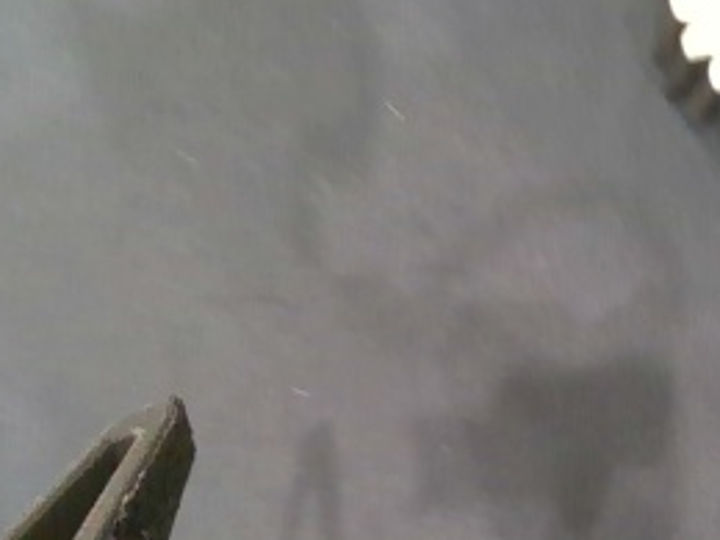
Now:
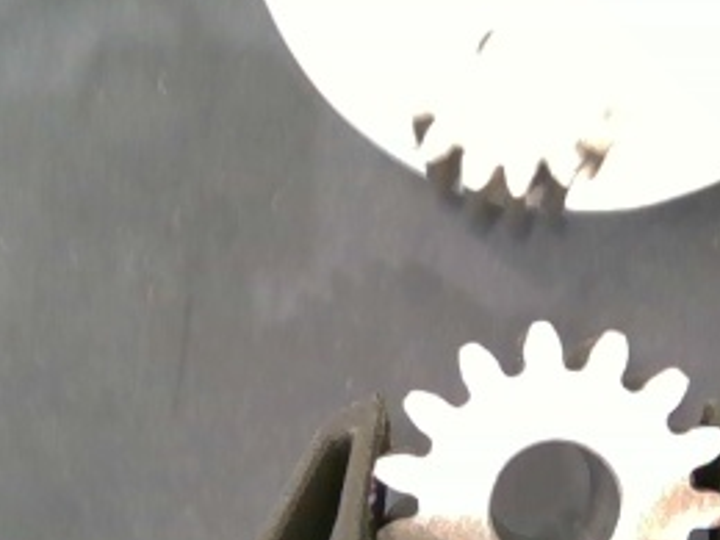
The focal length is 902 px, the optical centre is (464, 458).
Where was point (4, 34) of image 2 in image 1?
out of view
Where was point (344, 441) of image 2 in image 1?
on the gripper
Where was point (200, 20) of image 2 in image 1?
out of view
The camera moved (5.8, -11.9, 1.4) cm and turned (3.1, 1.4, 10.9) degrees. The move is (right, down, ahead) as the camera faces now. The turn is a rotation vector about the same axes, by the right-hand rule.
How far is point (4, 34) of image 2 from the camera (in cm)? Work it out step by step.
In image 1: out of view, so can't triangulate
Depth ~ 18.6 cm
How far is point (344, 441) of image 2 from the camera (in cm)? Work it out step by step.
In image 1: it moves with the camera, so can't triangulate
Depth ~ 11.2 cm
